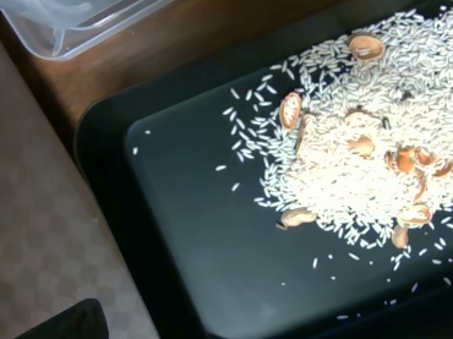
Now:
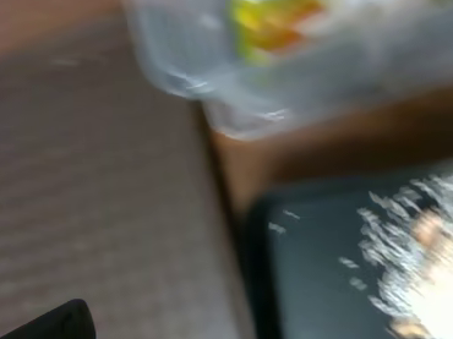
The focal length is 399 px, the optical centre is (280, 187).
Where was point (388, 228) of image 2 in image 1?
[255, 121]
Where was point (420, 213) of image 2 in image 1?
[284, 98]
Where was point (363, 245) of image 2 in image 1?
[235, 147]
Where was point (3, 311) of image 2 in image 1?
out of view
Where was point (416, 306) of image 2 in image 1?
[300, 194]
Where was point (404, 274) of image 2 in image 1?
[281, 165]
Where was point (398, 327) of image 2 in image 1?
[288, 220]
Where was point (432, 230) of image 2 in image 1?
[298, 112]
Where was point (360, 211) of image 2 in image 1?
[220, 110]
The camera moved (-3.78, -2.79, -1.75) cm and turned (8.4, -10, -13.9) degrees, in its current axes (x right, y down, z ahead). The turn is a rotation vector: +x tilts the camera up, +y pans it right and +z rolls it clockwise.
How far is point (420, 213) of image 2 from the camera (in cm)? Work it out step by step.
Same point in image 1: (284, 98)
Lens distortion: small
Without the rotation = (284, 98) rotated by (-8.4, 10, 13.9) degrees = (367, 168)
Shift in x = 367 - 420 = -53 px
Pixels from centre = 367 - 280 = 87 px
Depth = (focal length × move right - pixels from centre × move ahead) / shift = (399 × (-3.78) - 87 × (-1.75)) / (-53) = (-1508.22 - (-152.25)) / (-53) = -1355.97 / (-53) = 25.6 cm
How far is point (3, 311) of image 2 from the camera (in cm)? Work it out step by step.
Same point in image 1: out of view, so can't triangulate
Depth by eye ≈ 29.9 cm
